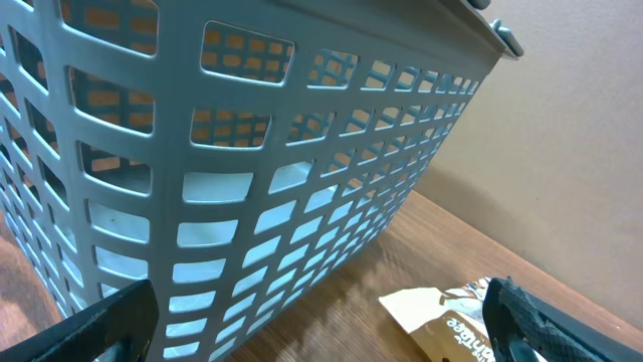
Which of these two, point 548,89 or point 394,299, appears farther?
point 548,89

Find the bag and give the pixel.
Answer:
[447, 317]

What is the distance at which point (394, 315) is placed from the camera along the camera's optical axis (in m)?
0.33

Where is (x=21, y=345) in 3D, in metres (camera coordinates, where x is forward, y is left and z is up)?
(0.061, 0.056, -0.030)

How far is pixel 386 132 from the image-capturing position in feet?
0.64

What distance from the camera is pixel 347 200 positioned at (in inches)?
8.41

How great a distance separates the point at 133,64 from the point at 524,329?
0.368 feet

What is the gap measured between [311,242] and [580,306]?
1.649 feet

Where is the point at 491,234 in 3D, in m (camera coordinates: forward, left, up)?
(0.595, -0.310, -0.096)

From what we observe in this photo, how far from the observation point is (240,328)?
8.39 inches

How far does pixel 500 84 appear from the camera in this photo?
21.56 inches

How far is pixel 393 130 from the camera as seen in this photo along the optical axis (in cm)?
20.1

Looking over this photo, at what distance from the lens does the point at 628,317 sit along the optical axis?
19.32 inches

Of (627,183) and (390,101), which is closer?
(390,101)

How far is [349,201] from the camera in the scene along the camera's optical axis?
21.9 cm

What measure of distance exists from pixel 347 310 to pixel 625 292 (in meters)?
0.46

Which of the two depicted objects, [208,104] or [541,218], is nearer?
[208,104]

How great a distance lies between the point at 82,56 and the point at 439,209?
620 mm
